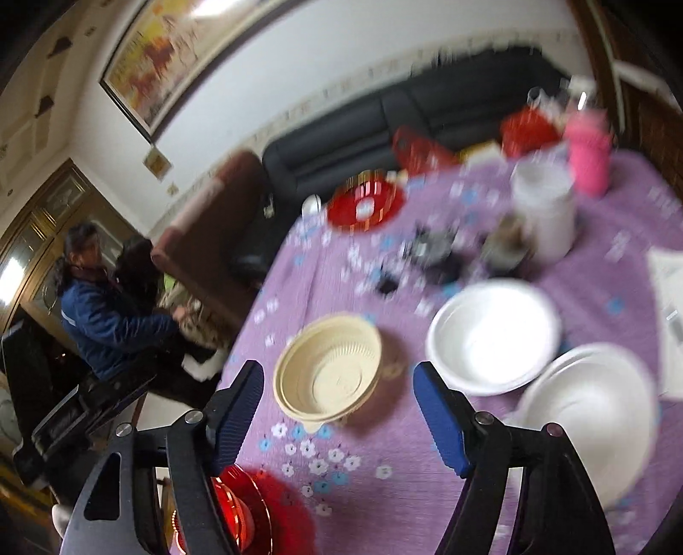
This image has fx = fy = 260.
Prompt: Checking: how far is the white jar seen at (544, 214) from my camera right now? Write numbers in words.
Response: Twenty centimetres.

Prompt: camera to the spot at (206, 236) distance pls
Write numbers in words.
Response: One hundred twenty-five centimetres.

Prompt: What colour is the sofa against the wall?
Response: The sofa against the wall is black.

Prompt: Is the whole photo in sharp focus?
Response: No, parts are blurry.

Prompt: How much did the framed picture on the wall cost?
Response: Can't tell from the photo.

